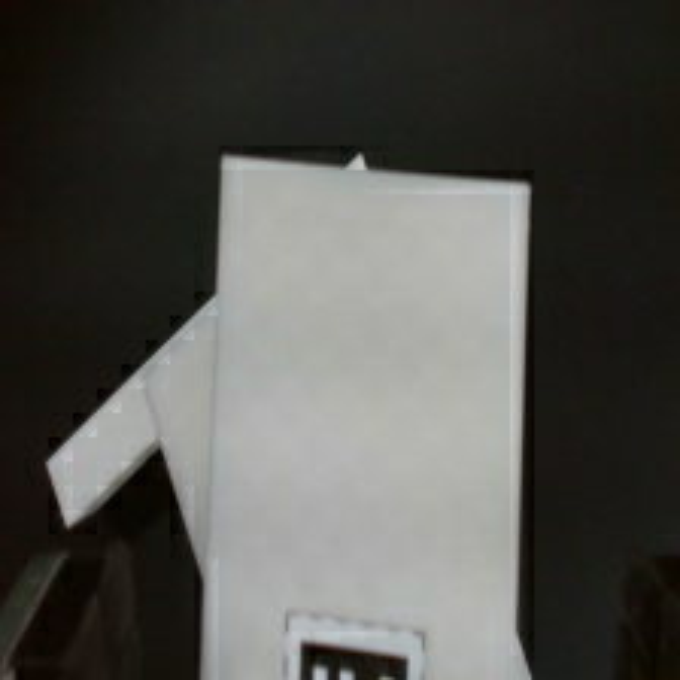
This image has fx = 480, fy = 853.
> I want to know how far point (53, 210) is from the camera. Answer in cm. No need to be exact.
26
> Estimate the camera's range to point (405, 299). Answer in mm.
90
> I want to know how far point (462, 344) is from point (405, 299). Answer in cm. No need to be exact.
1
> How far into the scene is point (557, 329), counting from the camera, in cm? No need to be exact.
26
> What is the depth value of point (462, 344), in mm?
89
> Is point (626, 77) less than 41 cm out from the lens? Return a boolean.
true
